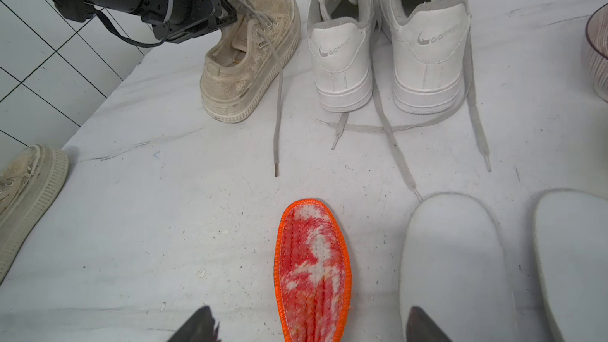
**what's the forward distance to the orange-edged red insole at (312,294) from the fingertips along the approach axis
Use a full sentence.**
Along the tool axis, the orange-edged red insole at (312,294) sits beyond the tool tip by 4.0 inches.

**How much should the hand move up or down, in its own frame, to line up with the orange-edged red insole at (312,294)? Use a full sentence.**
The gripper's vertical error to the orange-edged red insole at (312,294), expressed in its own frame, is 4.3 inches down.

